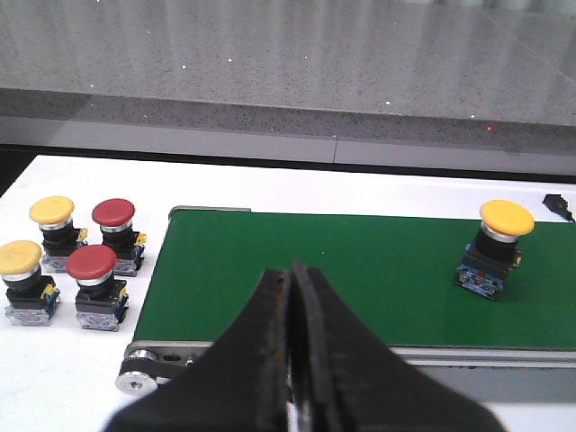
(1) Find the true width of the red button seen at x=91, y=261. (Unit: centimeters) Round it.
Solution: 4 centimeters or so.
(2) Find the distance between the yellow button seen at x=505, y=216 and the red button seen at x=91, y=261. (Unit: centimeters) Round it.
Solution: I'd say 33 centimeters.
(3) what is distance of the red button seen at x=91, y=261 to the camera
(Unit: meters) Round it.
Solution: 0.36 meters or so.
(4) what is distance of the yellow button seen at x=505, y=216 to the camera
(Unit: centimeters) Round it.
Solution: The camera is 34 centimeters from the yellow button seen at x=505, y=216.
